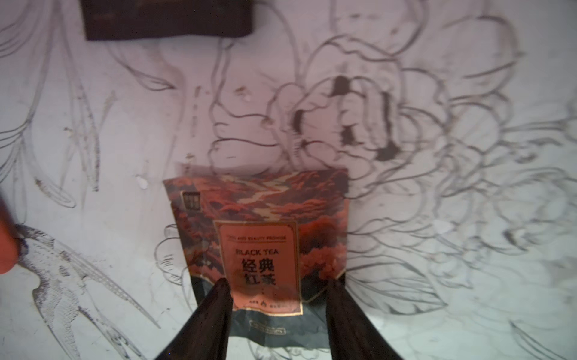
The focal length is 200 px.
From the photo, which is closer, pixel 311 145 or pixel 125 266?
pixel 311 145

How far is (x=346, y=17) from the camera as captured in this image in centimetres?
6.7

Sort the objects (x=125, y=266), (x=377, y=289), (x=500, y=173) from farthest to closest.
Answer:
(x=125, y=266) → (x=377, y=289) → (x=500, y=173)

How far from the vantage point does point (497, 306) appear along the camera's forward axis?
0.273ft

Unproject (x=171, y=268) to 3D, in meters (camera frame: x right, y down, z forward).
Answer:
(-0.059, 0.047, 0.111)

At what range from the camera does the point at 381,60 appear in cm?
6.9

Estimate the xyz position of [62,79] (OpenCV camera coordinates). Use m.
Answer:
(-0.100, -0.042, 0.093)

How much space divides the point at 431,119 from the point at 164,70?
104 mm

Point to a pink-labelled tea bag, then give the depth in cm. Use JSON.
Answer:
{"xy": [259, 237], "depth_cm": 8.5}

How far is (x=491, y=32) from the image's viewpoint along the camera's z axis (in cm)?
6.1

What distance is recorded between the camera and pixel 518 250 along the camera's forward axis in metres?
0.076

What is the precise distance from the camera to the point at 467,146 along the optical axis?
0.070 metres

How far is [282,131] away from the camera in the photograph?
0.081 meters

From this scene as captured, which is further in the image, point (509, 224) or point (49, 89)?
point (49, 89)

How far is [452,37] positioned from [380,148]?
0.037m

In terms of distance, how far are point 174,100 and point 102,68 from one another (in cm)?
3.6

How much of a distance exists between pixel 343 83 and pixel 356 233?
5.7 centimetres

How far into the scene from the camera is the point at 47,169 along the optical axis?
0.109 meters
